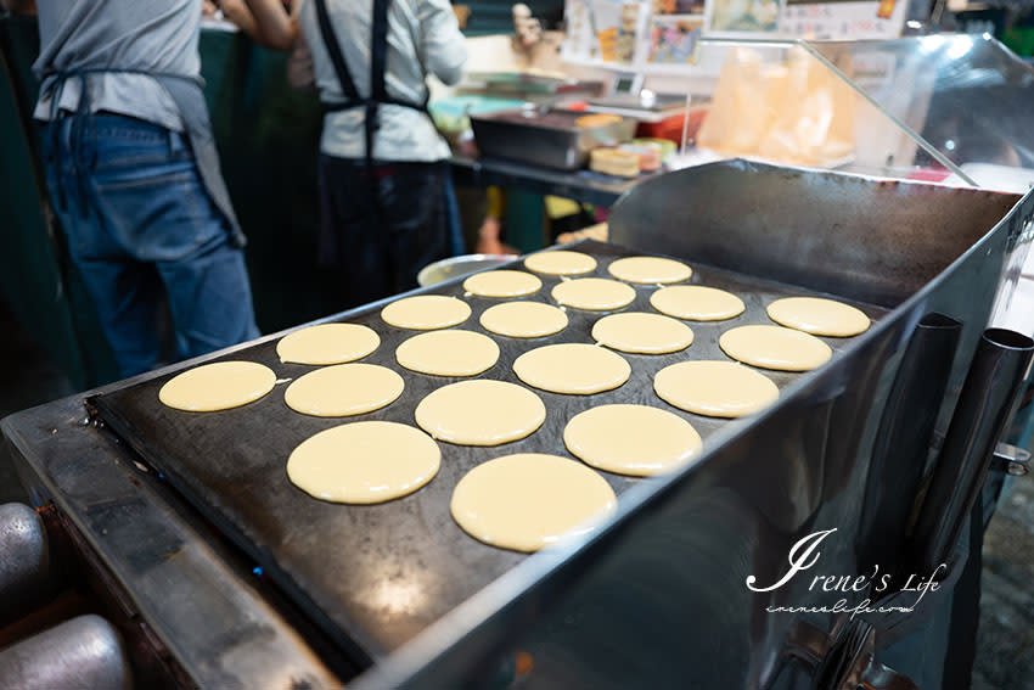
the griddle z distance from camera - 608 mm
